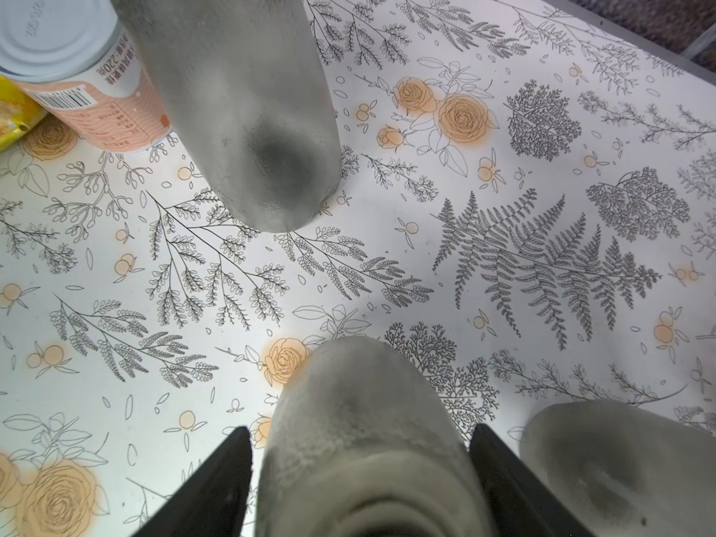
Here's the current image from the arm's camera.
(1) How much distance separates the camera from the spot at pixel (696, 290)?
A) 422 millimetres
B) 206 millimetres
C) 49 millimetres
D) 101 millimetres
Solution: B)
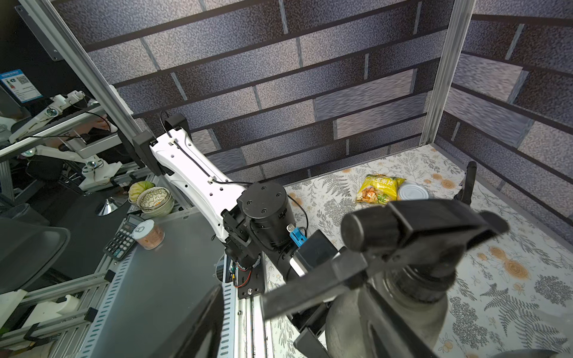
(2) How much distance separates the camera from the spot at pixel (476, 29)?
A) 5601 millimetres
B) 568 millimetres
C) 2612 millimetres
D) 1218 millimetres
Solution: B)
